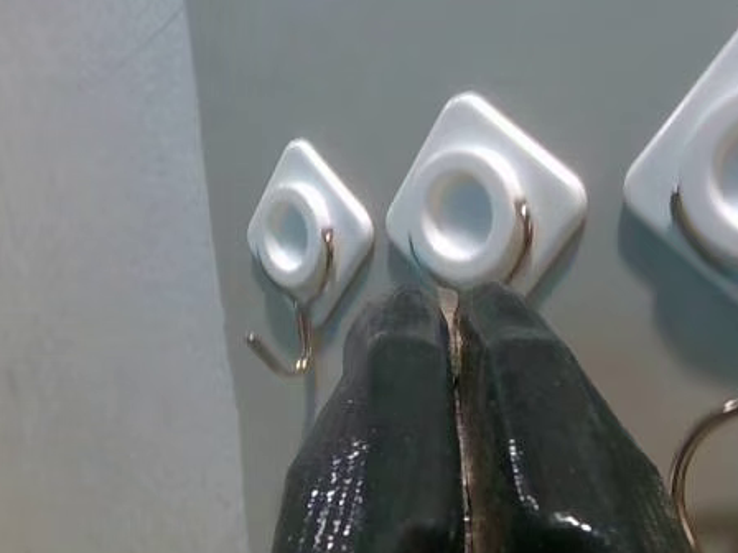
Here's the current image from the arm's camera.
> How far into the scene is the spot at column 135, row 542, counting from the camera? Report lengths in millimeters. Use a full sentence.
Seen from the camera, the spot at column 135, row 542 lies at a depth of 329 mm.
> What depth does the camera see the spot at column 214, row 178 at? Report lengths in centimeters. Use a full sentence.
From the lens, the spot at column 214, row 178 is about 24.5 cm away.
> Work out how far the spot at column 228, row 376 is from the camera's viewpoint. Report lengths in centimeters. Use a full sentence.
Along the camera's viewing axis, the spot at column 228, row 376 is 25.4 cm out.
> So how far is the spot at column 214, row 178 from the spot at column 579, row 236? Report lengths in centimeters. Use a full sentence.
The spot at column 579, row 236 lies at a distance from the spot at column 214, row 178 of about 14.7 cm.
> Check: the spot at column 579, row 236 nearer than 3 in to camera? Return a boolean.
false
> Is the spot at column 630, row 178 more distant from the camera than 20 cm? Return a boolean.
false
